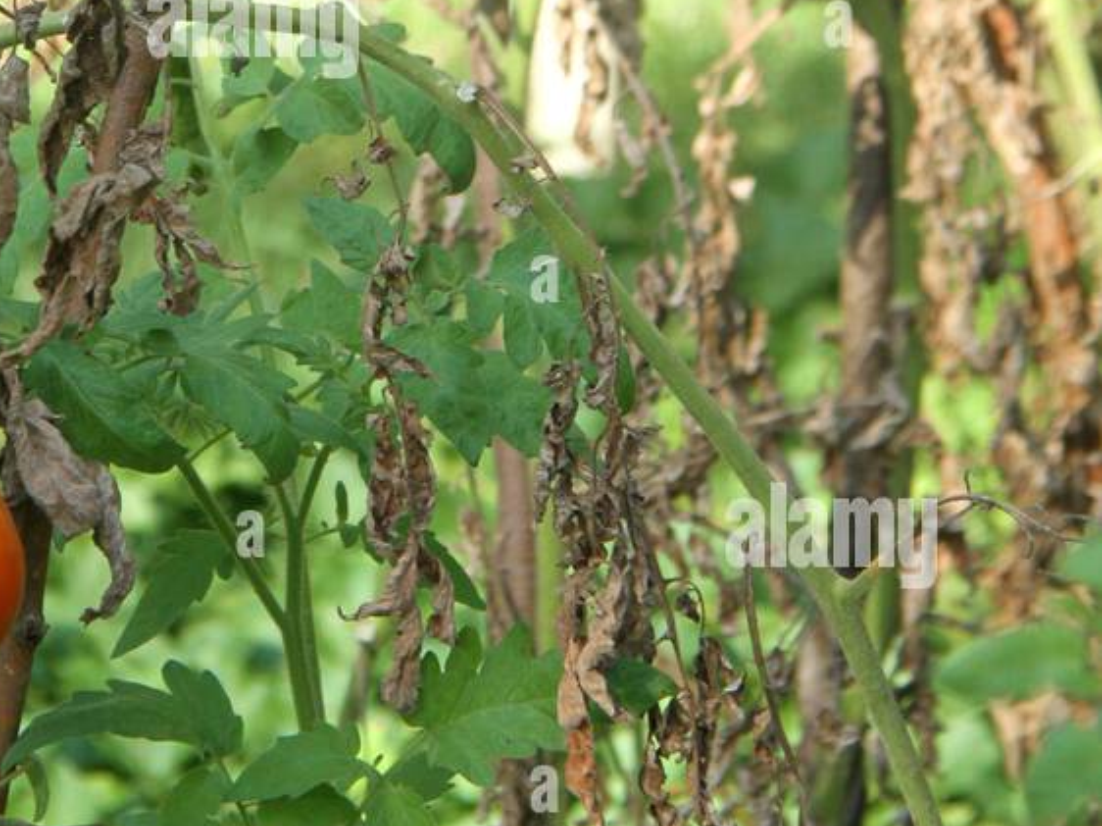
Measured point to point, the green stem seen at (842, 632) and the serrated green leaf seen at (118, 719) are 20 cm apart.
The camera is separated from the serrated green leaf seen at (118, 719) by 109 cm.
